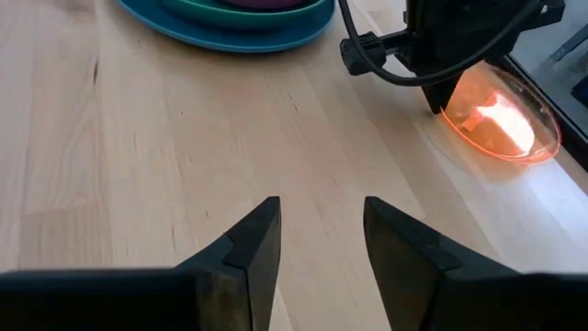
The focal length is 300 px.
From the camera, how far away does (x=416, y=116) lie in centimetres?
31.5

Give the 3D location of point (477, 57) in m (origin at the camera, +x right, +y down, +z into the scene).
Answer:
(0.145, -0.086, 0.234)

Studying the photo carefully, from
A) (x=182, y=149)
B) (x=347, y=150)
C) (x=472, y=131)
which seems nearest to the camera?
(x=182, y=149)

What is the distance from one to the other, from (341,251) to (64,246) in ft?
0.573

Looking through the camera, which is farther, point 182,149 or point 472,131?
point 472,131

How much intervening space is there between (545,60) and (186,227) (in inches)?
135.78

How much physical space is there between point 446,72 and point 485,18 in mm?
45

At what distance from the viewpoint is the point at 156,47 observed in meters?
0.279

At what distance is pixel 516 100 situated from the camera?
1.242 ft

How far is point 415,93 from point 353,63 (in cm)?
10.3

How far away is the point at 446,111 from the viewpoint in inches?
13.02

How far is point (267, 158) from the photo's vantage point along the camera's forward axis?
0.793 feet

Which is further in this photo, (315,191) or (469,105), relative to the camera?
(469,105)

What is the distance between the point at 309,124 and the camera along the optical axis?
0.272 meters

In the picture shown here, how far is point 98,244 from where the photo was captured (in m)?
0.180

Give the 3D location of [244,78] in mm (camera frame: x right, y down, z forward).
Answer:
(-47, -84, 283)

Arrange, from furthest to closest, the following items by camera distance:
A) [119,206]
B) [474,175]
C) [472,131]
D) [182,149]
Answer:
[472,131]
[474,175]
[182,149]
[119,206]

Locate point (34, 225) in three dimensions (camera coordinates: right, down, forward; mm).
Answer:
(-155, 35, 177)

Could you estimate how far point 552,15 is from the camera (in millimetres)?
229

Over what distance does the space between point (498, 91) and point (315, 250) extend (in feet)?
1.108

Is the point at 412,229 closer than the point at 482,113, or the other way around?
the point at 412,229

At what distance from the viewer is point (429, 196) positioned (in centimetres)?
26.1

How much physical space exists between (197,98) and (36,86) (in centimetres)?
11.8
